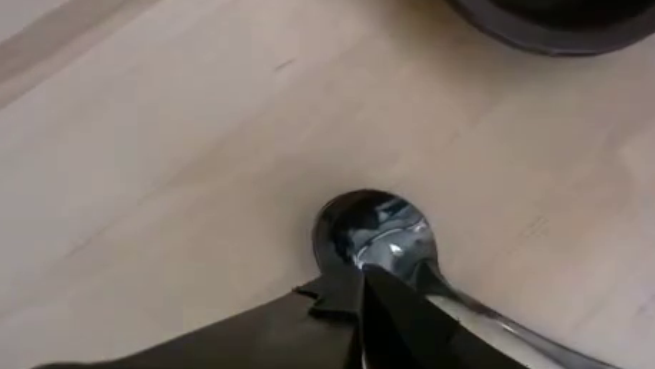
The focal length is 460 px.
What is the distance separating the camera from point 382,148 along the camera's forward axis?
166 mm

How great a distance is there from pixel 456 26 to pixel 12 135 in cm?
15.3

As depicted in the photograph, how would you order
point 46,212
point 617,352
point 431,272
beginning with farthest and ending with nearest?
point 617,352 → point 431,272 → point 46,212

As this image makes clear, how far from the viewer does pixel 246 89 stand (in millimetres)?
153

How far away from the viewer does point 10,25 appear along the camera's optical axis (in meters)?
0.133

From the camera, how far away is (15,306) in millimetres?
134

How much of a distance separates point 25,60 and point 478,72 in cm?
15.2

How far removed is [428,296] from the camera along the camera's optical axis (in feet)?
0.556

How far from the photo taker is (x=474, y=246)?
0.581 ft

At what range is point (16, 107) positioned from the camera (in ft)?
0.439

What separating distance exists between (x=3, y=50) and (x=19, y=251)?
2.36 inches

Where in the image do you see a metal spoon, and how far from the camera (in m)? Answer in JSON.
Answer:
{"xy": [376, 239], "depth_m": 0.152}

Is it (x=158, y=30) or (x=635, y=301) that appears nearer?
(x=158, y=30)

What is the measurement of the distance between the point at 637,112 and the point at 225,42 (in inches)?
6.57

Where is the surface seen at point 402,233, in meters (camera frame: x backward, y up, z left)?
(-0.155, -0.017, -0.025)

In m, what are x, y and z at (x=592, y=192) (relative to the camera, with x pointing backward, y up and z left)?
(-0.191, -0.003, -0.106)

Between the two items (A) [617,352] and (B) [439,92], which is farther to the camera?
(A) [617,352]

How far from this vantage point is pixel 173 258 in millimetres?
147
